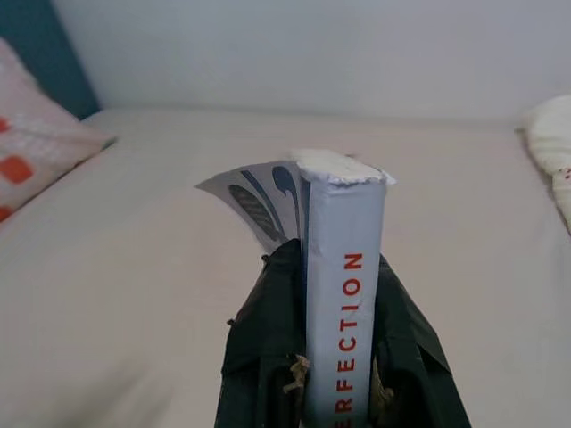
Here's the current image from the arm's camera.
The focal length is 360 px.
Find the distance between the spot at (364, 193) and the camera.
That's 0.063 metres.
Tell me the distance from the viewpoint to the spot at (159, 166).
0.804 metres from the camera.
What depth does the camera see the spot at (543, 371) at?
It's 0.373 metres away.
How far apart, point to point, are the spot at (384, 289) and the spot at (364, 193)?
I get 0.024 metres.
